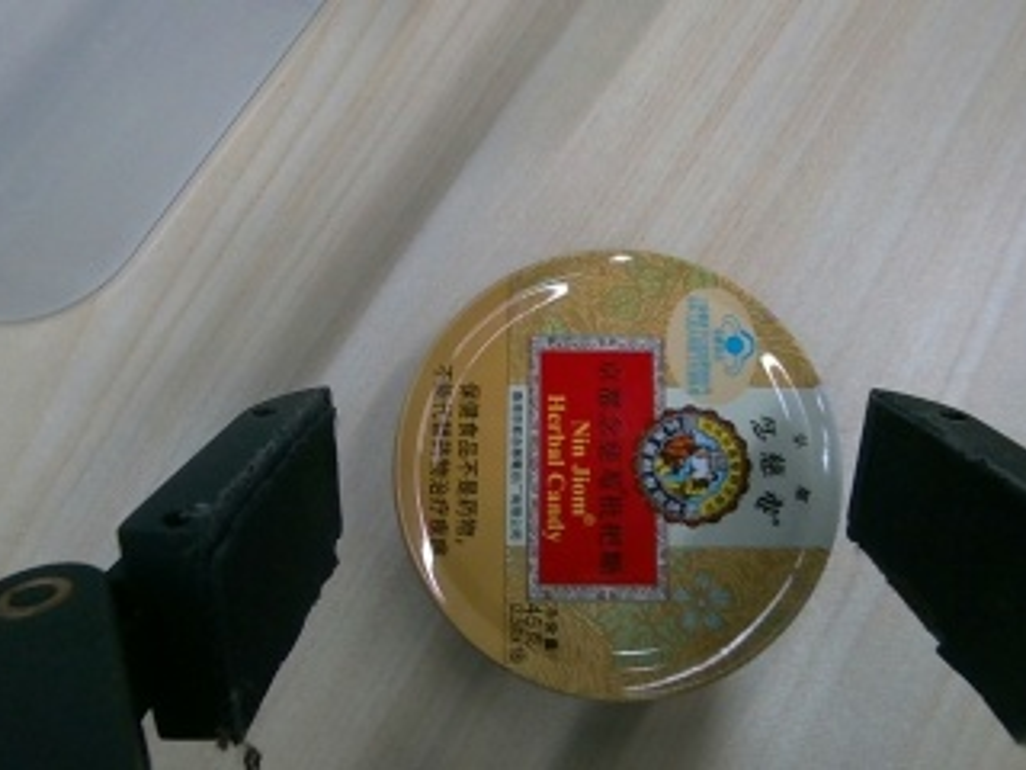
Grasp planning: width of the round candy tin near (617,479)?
approximately 6.8 centimetres
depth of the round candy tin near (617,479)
approximately 10.8 centimetres
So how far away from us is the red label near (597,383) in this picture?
approximately 11.0 centimetres
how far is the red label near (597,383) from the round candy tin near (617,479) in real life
approximately 1.5 centimetres
